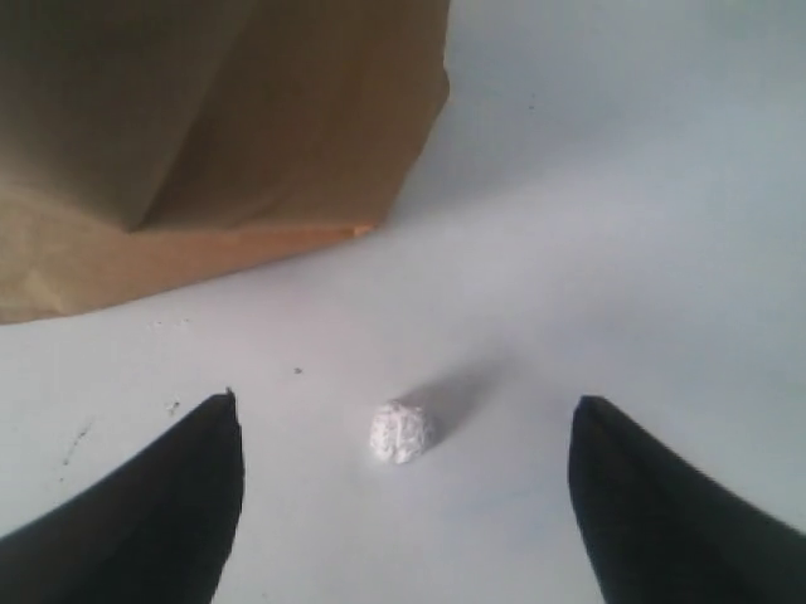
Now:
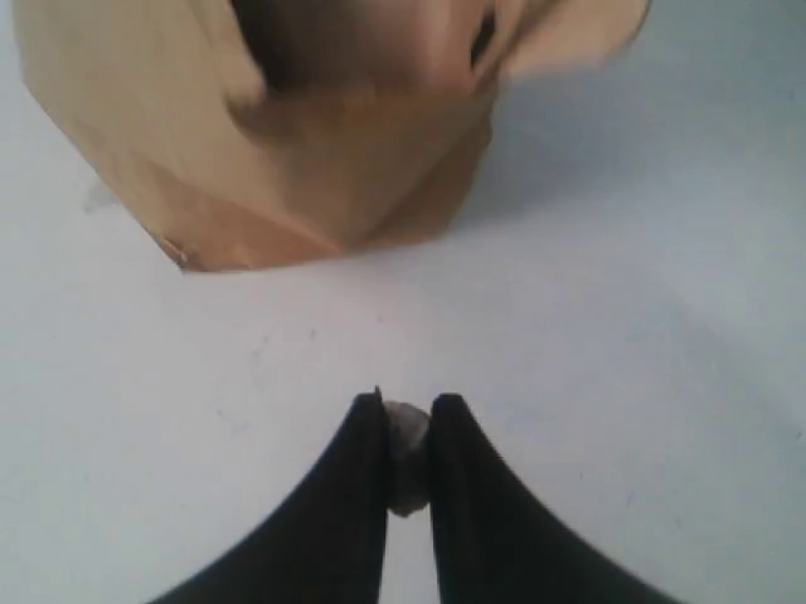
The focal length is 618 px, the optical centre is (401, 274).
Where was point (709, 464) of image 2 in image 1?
out of view
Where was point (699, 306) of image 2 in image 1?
[775, 294]
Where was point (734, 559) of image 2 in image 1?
out of view
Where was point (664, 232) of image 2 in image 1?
[700, 194]
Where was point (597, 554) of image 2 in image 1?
on the gripper
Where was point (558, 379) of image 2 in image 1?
hidden
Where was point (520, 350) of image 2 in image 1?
[528, 395]
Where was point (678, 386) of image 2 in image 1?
[777, 422]
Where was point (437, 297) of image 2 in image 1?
[384, 324]
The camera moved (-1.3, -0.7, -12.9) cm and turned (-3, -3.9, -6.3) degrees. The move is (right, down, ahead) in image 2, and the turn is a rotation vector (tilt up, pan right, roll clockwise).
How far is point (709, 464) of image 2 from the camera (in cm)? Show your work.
Same point in image 1: out of view, so can't triangulate
Depth ~ 31.4 cm
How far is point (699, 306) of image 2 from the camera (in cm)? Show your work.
Same point in image 1: (775, 294)
Lens distortion: small
Corrected for the turn = (775, 294) rotated by (3, 3.9, 6.3) degrees = (831, 307)
Disparity in x = 831 - 699 = 132 px
Pixels from centre = 831 - 401 = 430 px
Depth = (focal length * move right - pixels from centre * move ahead) / disparity = (618 * (-1.3) - 430 * (-12.9)) / 132 = (-803.4 - (-5547)) / 132 = 4743.6 / 132 = 35.9 cm
